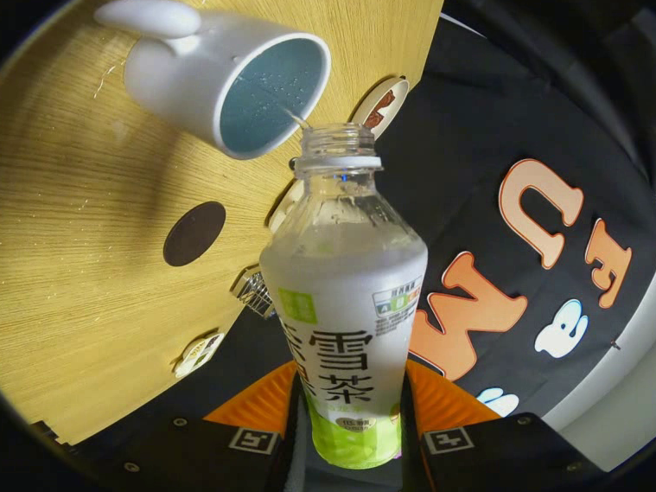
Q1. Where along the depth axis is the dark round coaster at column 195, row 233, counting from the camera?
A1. 0.367 meters

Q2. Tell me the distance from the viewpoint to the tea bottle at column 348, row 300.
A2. 0.079 meters

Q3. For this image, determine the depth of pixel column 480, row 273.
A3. 0.712 meters

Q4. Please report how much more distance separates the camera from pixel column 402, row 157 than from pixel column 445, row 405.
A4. 0.649 meters

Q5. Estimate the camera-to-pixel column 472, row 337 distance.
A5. 0.715 meters

